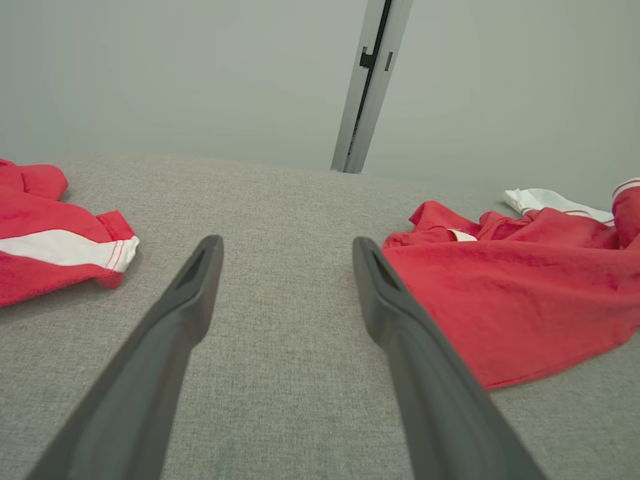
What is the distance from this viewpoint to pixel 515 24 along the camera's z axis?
25.22 inches

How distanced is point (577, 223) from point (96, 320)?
44.6cm

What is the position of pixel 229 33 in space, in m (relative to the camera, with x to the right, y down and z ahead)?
(-0.169, -0.392, 0.578)

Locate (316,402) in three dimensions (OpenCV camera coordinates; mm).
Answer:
(-2, 91, 185)

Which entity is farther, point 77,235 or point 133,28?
point 133,28

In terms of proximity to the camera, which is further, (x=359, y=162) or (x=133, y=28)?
(x=359, y=162)

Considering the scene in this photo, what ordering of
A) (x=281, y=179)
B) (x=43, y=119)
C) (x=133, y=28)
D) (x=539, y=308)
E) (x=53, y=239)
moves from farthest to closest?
(x=43, y=119)
(x=133, y=28)
(x=281, y=179)
(x=539, y=308)
(x=53, y=239)

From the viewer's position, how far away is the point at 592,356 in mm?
247

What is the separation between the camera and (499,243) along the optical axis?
0.845 ft

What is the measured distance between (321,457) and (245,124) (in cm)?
65.2

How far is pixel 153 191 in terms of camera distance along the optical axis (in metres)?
0.318

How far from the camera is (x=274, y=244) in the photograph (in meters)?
0.281

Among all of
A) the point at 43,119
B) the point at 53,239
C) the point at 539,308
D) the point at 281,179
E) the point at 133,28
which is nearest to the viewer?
the point at 53,239

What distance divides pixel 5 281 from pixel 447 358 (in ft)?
0.769

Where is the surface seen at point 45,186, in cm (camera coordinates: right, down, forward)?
(-24.7, -4.8, 25.8)

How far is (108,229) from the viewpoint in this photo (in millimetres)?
247

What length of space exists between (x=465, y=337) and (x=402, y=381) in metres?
0.158

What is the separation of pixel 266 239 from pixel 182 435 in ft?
0.539

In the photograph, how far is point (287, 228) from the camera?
0.304 meters

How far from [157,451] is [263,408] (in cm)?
12.7

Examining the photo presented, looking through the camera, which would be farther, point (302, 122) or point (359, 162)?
point (359, 162)

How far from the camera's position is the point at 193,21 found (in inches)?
21.94

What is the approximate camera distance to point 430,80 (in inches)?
26.89
